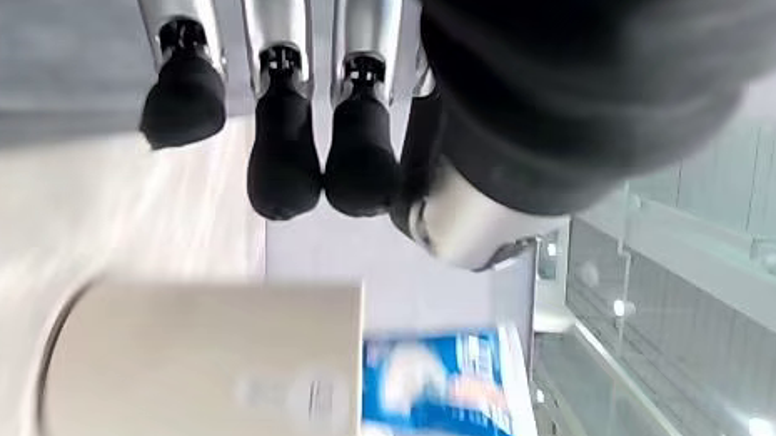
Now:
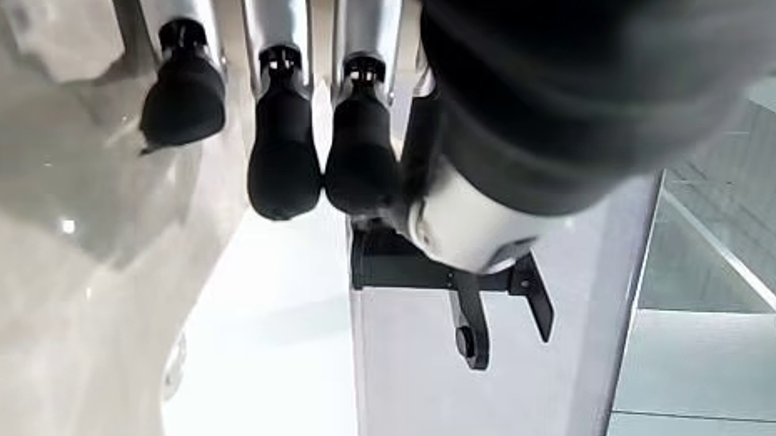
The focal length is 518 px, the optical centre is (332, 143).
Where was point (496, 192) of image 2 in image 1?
on the gripper
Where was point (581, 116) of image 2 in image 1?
on the gripper
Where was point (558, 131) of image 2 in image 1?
on the gripper
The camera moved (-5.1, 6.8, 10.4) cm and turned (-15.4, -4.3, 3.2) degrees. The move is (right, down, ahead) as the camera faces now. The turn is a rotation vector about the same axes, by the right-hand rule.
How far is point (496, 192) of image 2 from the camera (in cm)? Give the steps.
Match in image 1: it moves with the camera, so can't triangulate
Depth by eye ≈ 8.4 cm
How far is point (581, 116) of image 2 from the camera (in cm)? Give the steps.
Match in image 1: it moves with the camera, so can't triangulate
Depth by eye ≈ 6.1 cm
